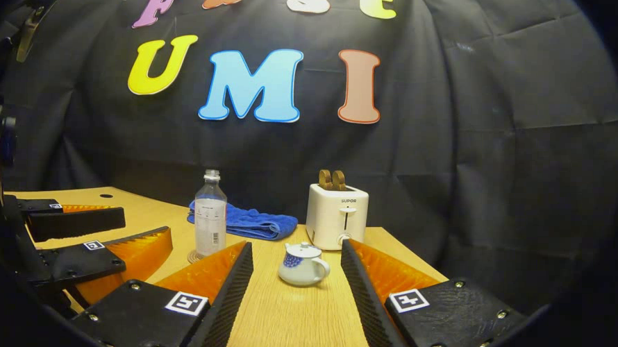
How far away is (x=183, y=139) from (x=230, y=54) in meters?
0.402

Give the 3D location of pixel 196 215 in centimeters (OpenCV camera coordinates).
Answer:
(-19.9, 9.1, 35.4)

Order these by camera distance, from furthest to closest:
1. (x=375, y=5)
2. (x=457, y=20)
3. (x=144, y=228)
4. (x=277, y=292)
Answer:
(x=375, y=5) > (x=457, y=20) > (x=144, y=228) > (x=277, y=292)

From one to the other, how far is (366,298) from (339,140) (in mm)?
676

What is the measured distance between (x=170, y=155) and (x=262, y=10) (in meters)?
0.789

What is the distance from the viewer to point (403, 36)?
73.2 cm

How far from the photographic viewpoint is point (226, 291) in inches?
3.42

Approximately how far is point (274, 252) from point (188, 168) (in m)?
0.461

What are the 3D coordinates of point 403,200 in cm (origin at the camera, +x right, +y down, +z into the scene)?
(33.5, 11.7, 72.9)

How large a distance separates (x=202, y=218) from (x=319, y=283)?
0.245 metres

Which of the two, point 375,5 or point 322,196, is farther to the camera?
point 375,5

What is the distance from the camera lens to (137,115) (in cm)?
63.7

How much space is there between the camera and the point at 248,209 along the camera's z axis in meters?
0.728

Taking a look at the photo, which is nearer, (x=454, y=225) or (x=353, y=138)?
(x=454, y=225)

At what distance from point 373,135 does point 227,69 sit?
590 mm

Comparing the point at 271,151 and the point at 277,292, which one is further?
the point at 271,151

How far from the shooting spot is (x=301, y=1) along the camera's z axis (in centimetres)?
70.3

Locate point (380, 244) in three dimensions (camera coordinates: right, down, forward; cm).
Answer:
(19.6, 22.5, 55.9)

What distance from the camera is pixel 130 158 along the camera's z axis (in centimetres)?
65.8

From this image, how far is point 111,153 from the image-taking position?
0.641m

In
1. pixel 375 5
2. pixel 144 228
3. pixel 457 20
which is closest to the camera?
pixel 144 228

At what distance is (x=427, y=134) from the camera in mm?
699

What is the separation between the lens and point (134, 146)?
0.652m
